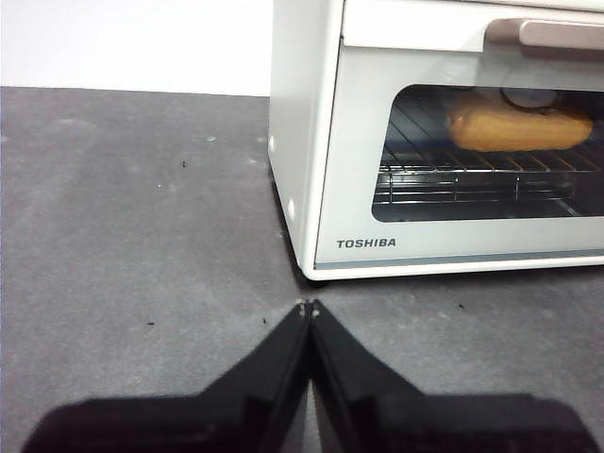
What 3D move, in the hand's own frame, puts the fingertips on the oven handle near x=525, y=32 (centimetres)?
9.7 cm to the right; 8.5 cm up; 10.8 cm forward
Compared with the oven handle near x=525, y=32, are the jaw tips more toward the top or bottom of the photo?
bottom
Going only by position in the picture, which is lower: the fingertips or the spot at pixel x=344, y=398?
the spot at pixel x=344, y=398
